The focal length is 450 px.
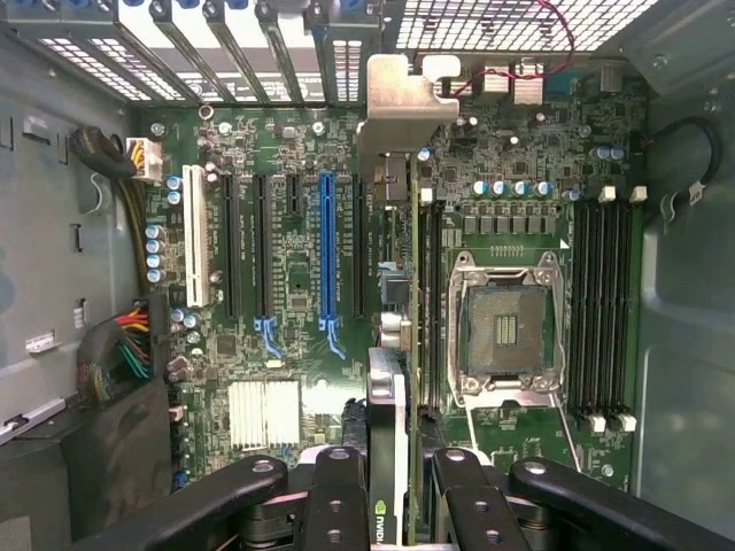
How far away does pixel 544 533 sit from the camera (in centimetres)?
9.3

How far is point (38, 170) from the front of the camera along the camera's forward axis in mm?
200

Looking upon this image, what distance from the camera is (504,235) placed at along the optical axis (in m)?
0.29

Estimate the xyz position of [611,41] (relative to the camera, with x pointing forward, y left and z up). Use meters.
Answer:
(0.237, -0.130, 0.127)

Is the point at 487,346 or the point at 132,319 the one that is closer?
the point at 132,319

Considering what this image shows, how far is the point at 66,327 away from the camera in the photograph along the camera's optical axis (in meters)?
0.22

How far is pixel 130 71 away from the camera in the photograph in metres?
0.22

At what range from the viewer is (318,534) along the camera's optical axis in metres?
0.07

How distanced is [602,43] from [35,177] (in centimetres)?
28.8

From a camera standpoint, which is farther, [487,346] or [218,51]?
[487,346]

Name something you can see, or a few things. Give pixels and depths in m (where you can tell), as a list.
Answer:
- empty processor socket (504, 327): 0.296 m
- gpu (392, 390)

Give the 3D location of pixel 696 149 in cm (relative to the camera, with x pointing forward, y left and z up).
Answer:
(24.8, -18.3, 7.3)

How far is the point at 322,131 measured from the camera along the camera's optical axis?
283 millimetres

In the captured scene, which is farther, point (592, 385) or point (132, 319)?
point (592, 385)

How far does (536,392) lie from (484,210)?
0.12 meters

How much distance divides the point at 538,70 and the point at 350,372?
0.21 meters

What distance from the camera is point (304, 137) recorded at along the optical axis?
284 millimetres

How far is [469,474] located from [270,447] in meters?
0.23
